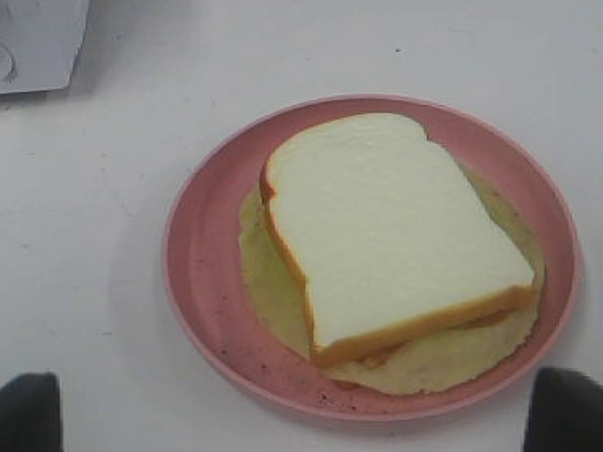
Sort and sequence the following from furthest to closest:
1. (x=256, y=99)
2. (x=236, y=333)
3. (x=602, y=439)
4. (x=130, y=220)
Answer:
(x=256, y=99), (x=130, y=220), (x=236, y=333), (x=602, y=439)

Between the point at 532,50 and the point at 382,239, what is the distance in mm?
236

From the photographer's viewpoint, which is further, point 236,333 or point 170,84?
point 170,84

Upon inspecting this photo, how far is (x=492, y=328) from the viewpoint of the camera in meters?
0.380

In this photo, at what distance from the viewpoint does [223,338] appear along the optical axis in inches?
15.83

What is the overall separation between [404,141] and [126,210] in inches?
6.60

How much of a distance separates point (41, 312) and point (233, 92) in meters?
0.194

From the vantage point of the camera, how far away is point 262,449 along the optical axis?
0.371m

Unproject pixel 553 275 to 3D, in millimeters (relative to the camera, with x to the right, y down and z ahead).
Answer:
(124, 24, 400)

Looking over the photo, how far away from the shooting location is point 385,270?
0.371 m

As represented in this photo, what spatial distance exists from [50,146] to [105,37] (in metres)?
0.111

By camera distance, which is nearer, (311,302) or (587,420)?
(587,420)

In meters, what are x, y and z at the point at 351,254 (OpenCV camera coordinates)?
(0.023, 0.013, 0.377)

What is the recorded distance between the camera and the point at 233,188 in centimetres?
45.5

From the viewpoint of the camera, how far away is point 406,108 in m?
0.470

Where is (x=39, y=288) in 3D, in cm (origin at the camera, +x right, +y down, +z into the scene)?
(-14.2, 3.4, 43.8)

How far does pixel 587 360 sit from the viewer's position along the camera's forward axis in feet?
1.290

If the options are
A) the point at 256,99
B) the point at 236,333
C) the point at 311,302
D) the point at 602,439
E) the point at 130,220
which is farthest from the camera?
the point at 256,99

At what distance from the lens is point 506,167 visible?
44.3 cm

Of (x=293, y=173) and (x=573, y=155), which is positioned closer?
(x=293, y=173)

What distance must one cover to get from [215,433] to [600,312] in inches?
7.89

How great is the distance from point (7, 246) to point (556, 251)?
11.78 inches

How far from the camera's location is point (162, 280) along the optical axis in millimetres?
437
